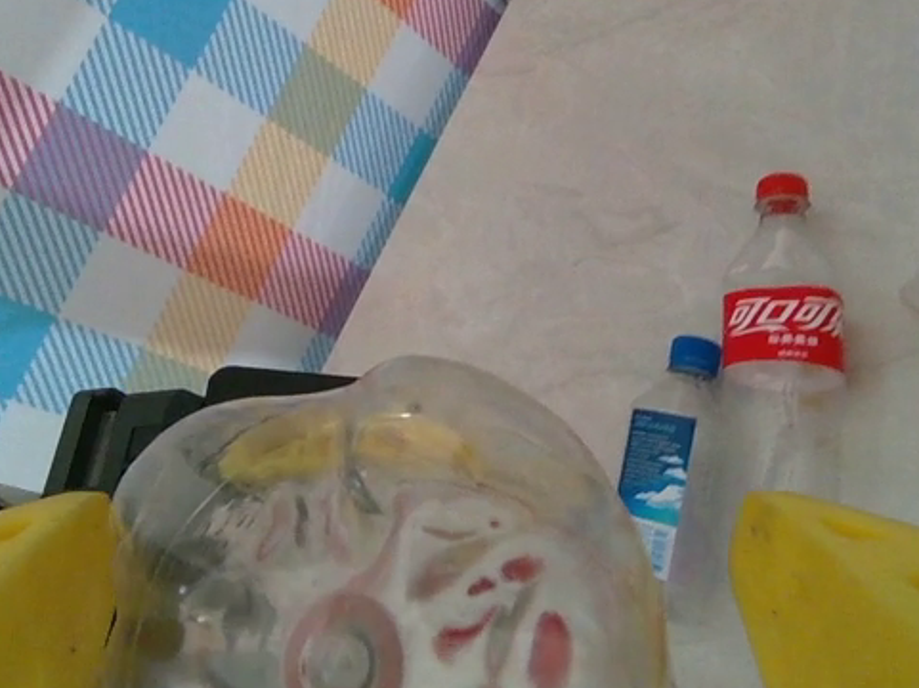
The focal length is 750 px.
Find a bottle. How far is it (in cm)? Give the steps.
Location: (665, 480)
Edges: (669, 352), (671, 616)
Size in the image = √((671 - 669)² + (616 - 352)²) = 264 px
Real size ≈ 15.6 cm
Depth = focal length × real size / size in the image = 750 × 15.6 / 264 = 44.3 cm
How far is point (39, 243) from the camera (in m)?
0.667
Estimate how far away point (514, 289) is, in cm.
64.4
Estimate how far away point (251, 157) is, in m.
0.765
